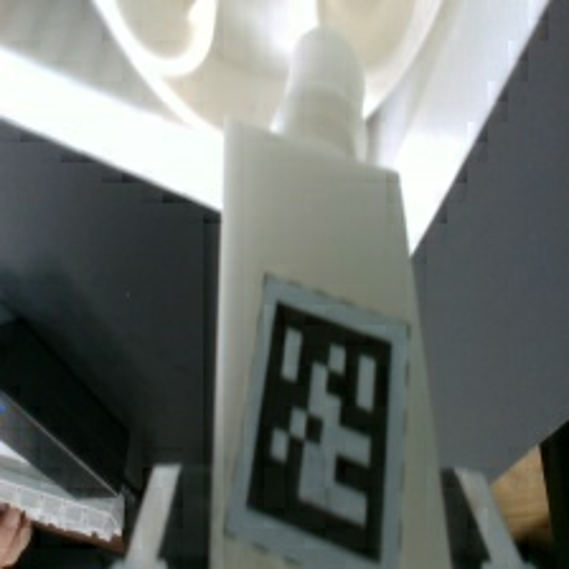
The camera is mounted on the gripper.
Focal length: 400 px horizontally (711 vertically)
Prompt: distance camera the surface at (138, 168)
(Unit: inches) Tell me briefly.
Response: Depth: 5.8 in.

Prompt: How far from the camera would you say the surface at (539, 364) is? (Unit: inches) Tell me briefly.
Response: It's about 9.3 in away.

Prompt: Which sits closer to the camera, the surface at (473, 412) or the surface at (552, 316), in this frame? Tell me briefly.
Response: the surface at (552, 316)

Prompt: Tell me how far into the scene the surface at (527, 387) sits, measured from the camera. (Unit: inches) Tell me briefly.
Response: 9.8 in from the camera.

Prompt: Work out how far the surface at (113, 321) is from the camera's viewpoint. (Unit: inches) Tell me briefly.
Response: That's 10.2 in.

Prompt: How far away from the viewer does the surface at (24, 323) sit? (Unit: inches) Tell me briefly.
Response: Somewhere near 10.7 in.

Prompt: how far apart the surface at (473, 412) and the surface at (539, 364)
(Unit: inches) Tell me briefly.
Response: Close to 1.8 in.

